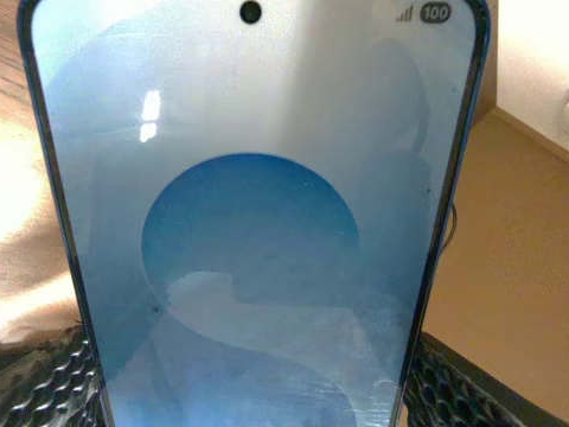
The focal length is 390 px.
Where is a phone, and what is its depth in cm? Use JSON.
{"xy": [254, 122], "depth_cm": 6.8}
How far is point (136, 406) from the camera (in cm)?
9.6
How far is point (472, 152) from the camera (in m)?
0.850
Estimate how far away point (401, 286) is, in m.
0.081
